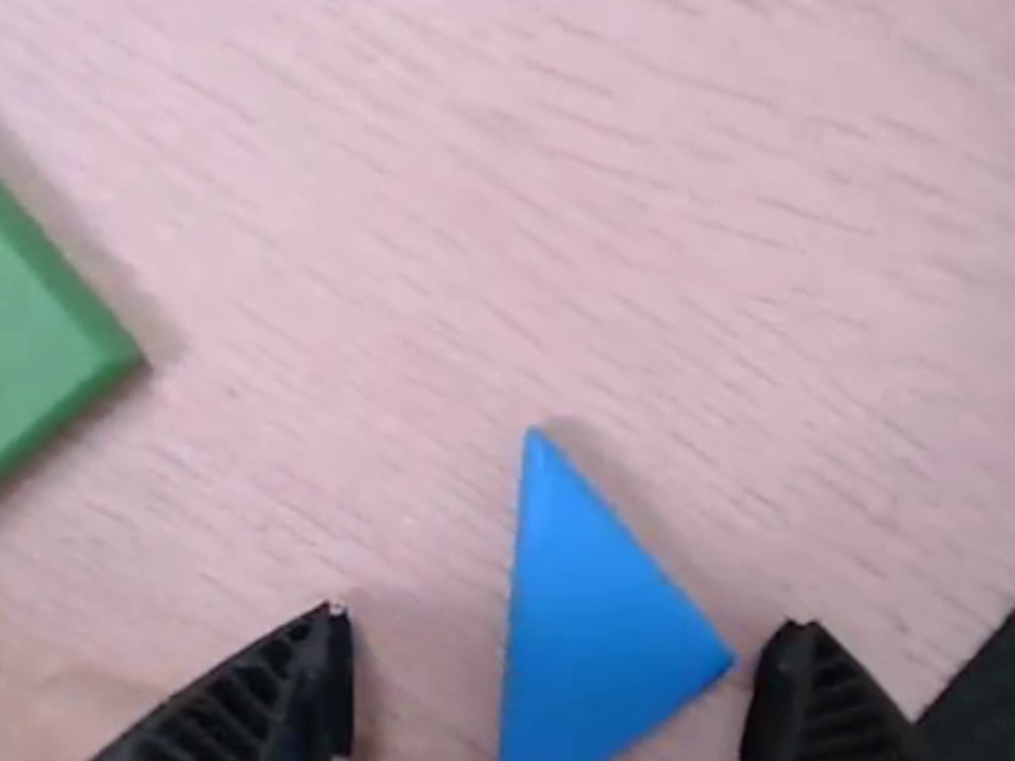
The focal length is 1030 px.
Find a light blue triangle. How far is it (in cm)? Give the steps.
Pixel: (611, 648)
Endpoints: (510, 631), (729, 651)
Apparent size = √((729 − 510)² + (651 − 631)²) = 220 px
Actual size ≈ 2.5 cm
Depth = focal length × actual size ÷ apparent size = 1030 × 2.5 ÷ 220 = 11.7 cm
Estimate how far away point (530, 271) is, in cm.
11.2
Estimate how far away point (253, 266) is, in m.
0.11
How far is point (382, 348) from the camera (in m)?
0.12
